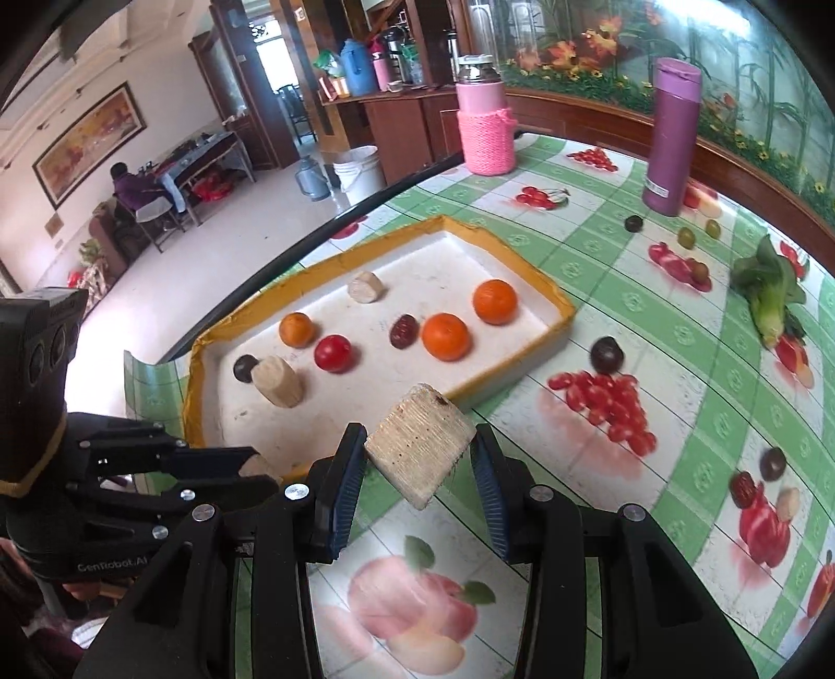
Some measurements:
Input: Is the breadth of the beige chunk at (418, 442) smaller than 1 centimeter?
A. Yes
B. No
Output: B
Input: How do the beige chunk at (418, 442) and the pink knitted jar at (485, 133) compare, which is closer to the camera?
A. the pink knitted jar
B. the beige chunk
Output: B
